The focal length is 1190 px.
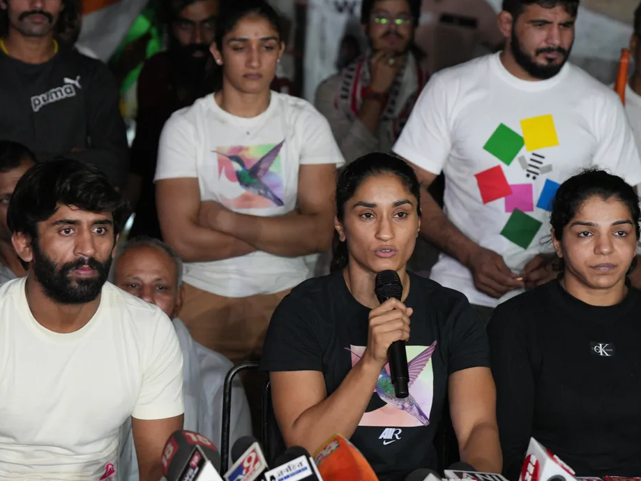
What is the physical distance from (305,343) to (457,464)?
652 millimetres

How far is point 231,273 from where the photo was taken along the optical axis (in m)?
4.61

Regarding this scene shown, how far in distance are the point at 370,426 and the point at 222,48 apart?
1837 millimetres

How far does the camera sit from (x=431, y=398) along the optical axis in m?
3.40

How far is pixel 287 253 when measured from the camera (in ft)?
14.8

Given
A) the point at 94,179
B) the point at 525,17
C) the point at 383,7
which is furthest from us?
the point at 383,7

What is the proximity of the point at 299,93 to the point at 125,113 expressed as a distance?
922mm

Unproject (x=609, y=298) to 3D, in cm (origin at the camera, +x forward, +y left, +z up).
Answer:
(368, -89, -18)

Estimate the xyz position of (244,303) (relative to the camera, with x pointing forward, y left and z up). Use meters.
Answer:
(4.62, 0.29, -0.24)

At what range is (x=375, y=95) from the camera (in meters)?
5.44

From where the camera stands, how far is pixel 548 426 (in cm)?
355

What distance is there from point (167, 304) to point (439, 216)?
105 cm

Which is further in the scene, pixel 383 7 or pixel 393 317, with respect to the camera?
pixel 383 7

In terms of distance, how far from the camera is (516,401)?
11.6 ft

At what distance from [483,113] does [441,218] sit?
410mm

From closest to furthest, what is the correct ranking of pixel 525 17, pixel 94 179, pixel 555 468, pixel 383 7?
pixel 555 468 → pixel 94 179 → pixel 525 17 → pixel 383 7

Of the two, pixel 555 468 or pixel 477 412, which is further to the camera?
pixel 477 412

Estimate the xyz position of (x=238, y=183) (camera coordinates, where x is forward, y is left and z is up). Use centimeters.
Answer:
(455, 31, 22)

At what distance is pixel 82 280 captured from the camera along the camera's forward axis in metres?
3.30

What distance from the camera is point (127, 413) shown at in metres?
3.45

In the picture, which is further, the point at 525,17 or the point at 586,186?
the point at 525,17

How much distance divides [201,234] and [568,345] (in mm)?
1507

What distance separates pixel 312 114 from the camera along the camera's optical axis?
183 inches
